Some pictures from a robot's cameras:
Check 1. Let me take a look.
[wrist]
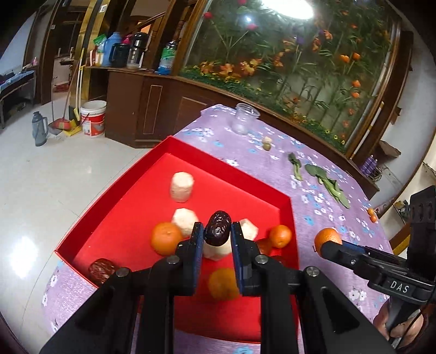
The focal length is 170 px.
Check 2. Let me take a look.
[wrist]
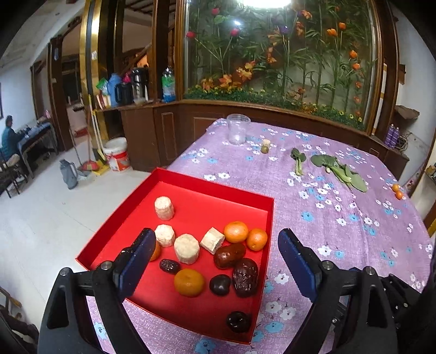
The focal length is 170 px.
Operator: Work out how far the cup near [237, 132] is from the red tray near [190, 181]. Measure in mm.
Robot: 276 millimeters
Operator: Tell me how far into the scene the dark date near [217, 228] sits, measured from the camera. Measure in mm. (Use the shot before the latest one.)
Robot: 118 millimeters
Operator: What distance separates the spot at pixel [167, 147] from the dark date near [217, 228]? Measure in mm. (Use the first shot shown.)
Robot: 196 millimeters
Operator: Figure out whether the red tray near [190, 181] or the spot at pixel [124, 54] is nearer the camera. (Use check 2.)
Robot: The red tray near [190, 181]
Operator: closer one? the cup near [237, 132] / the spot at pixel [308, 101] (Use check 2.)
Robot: The cup near [237, 132]
